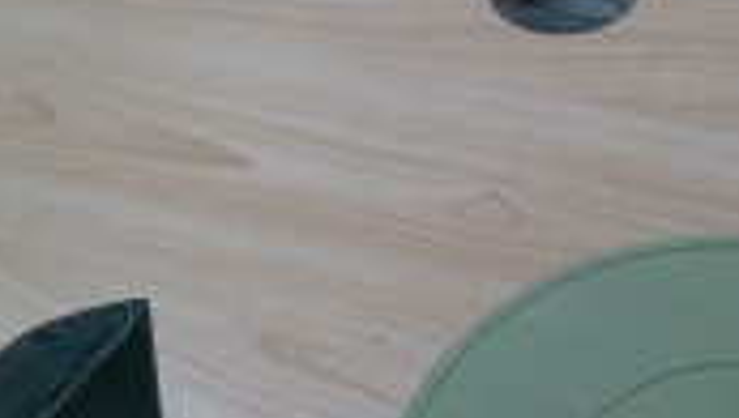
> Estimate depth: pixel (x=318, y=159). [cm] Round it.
Approx. 27 cm.
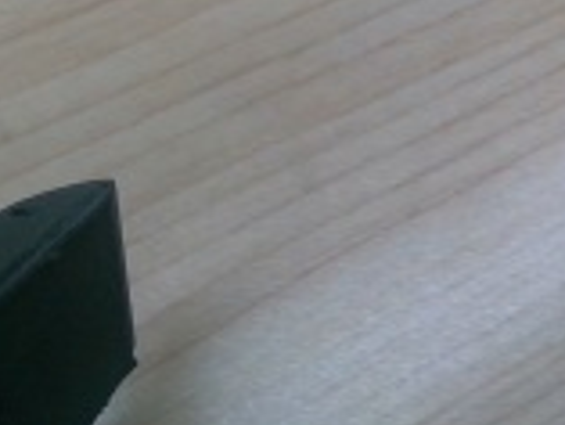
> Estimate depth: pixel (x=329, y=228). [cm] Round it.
Approx. 12 cm.
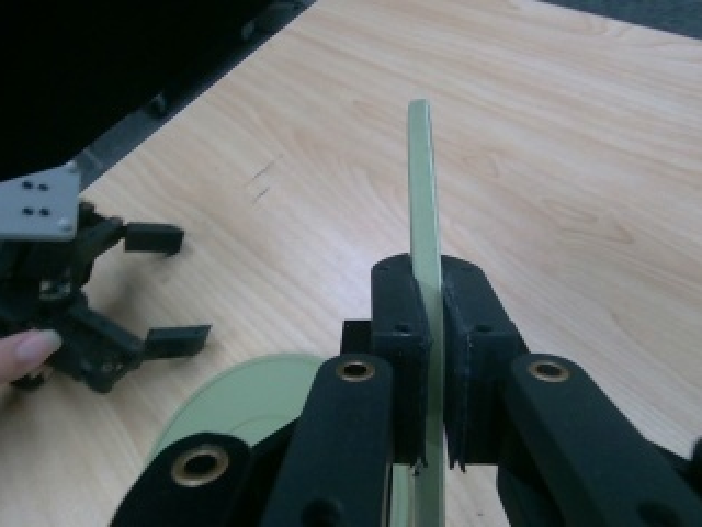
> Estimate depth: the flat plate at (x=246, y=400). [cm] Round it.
Approx. 29 cm.
